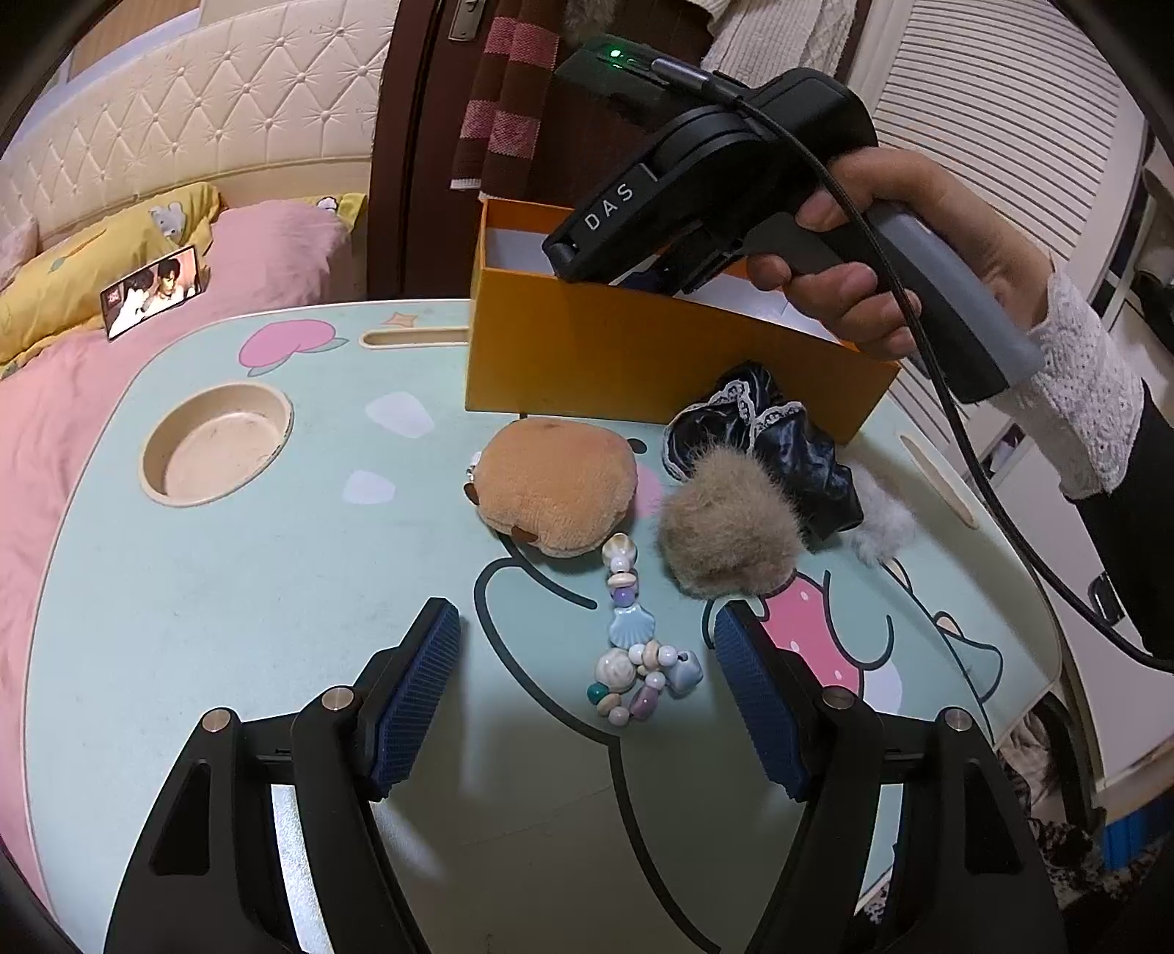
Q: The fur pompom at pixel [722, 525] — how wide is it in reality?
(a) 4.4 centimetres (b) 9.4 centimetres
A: (a)
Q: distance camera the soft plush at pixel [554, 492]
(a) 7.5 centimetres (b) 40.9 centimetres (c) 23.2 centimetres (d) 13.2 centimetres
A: (d)
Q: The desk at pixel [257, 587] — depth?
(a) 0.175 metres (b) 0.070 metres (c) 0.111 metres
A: (c)
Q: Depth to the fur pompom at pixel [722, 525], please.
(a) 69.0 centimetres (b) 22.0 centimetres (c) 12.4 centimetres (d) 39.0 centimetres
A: (c)
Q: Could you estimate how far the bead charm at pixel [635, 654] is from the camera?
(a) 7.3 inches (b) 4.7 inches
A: (b)
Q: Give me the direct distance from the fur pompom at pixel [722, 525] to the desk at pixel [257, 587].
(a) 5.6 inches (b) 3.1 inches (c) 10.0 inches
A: (a)
